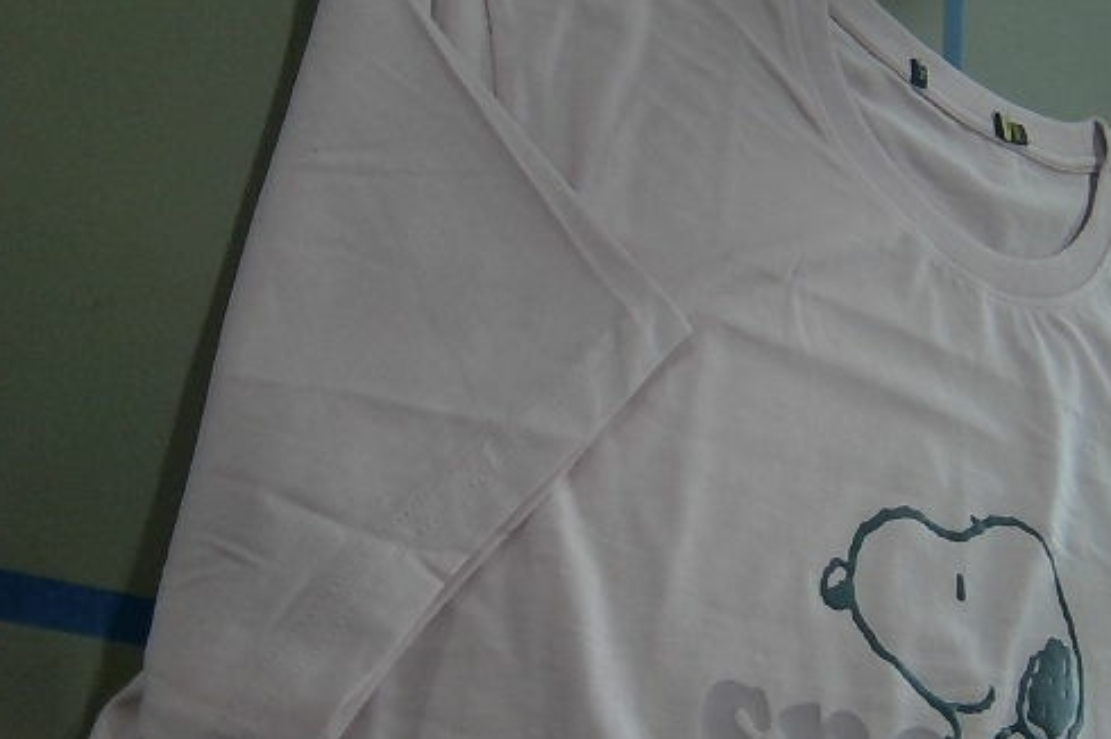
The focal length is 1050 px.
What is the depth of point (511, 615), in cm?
26.6
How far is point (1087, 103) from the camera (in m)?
0.467
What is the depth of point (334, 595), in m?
0.243
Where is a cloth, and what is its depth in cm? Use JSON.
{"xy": [744, 429], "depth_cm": 32.0}
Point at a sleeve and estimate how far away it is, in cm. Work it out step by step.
Pixel: (436, 327)
Edge pixels: (224, 321), (598, 433)
Span in the image = sqrt((598 - 224)^2 + (433 - 321)^2) = 390 px
Physical span ≈ 10.0 cm
Depth = focal length * physical span / span in the image = 1050 * 10.0 / 390 = 26.9 cm
